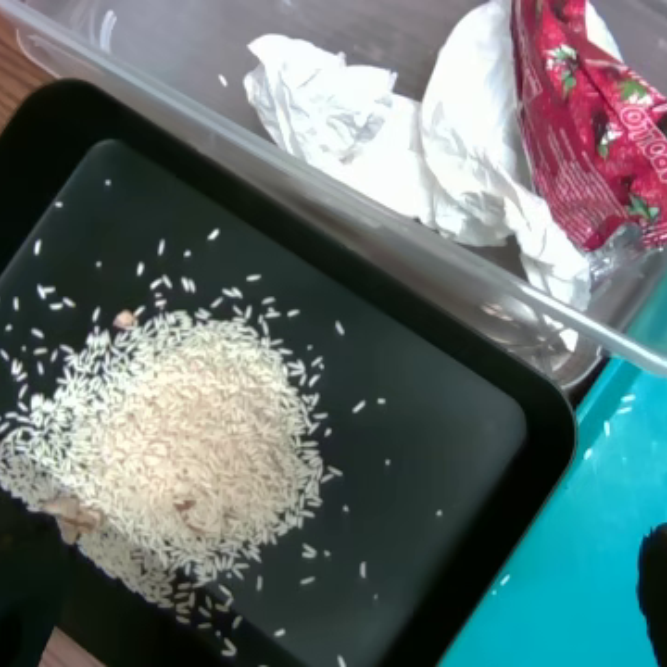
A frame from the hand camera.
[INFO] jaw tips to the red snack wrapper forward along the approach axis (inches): 5.6
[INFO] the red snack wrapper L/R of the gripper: right
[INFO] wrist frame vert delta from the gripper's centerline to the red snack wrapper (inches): 1.3 up
